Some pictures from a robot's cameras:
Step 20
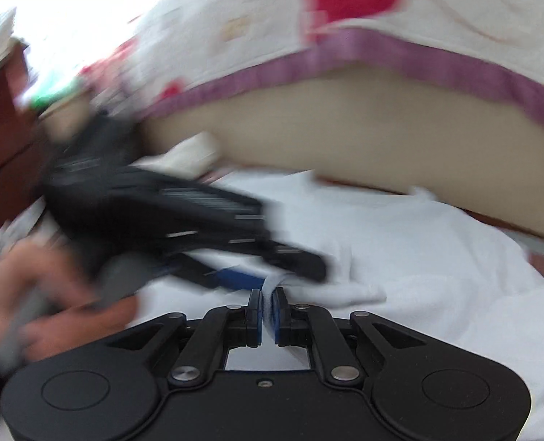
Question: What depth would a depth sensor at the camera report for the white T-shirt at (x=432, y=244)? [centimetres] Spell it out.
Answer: Twenty-seven centimetres

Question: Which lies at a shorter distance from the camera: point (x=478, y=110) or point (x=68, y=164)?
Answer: Point (x=68, y=164)

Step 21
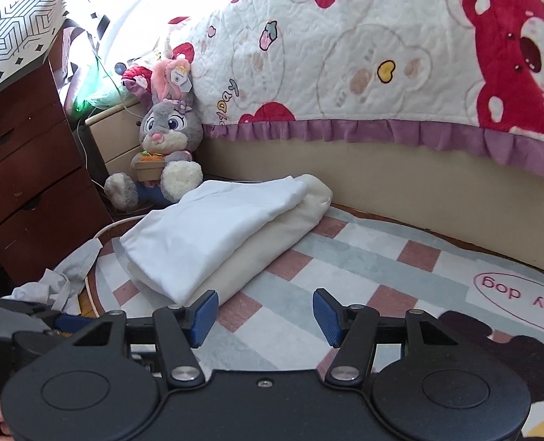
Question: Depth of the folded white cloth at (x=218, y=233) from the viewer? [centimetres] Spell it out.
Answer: Forty-five centimetres

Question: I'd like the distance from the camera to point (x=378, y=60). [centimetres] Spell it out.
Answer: Thirty-eight centimetres

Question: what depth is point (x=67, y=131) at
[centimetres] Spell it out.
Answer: Forty-nine centimetres

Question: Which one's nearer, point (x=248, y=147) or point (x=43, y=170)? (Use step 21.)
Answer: Point (x=43, y=170)

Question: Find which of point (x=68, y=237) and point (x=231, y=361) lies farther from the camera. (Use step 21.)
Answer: Point (x=68, y=237)

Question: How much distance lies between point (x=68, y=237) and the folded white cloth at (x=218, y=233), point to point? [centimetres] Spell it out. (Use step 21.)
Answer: Forty-four centimetres

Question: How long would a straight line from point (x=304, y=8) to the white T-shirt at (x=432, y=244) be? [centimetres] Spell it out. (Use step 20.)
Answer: Thirty-seven centimetres

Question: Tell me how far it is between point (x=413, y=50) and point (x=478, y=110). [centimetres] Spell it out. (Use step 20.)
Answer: Ten centimetres

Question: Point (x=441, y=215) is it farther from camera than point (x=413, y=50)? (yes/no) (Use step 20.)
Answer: Yes

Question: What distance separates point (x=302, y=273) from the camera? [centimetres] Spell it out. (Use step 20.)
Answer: Seventeen centimetres

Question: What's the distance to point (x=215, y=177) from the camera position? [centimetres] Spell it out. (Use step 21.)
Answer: Ninety-four centimetres

